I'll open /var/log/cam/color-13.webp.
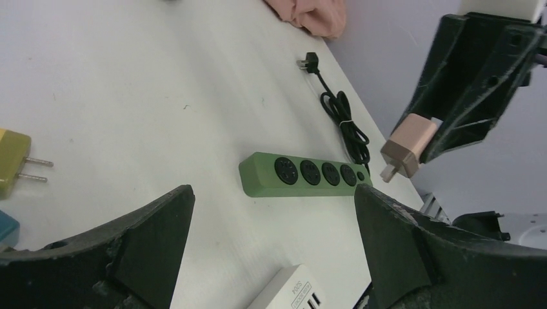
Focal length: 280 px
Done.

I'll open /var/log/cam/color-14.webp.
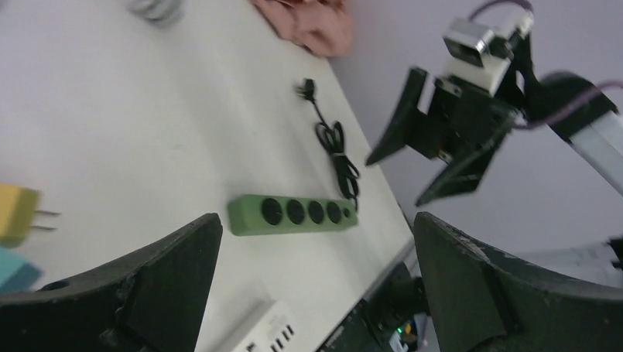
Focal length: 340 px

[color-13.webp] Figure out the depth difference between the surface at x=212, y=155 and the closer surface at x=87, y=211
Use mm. Roughly 104 mm farther from the camera.
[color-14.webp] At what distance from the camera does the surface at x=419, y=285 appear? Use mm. The surface at x=419, y=285 sits about 557 mm away.
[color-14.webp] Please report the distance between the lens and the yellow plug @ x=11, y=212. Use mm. 241 mm or so.
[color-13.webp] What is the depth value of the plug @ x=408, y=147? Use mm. Somewhere near 229 mm.
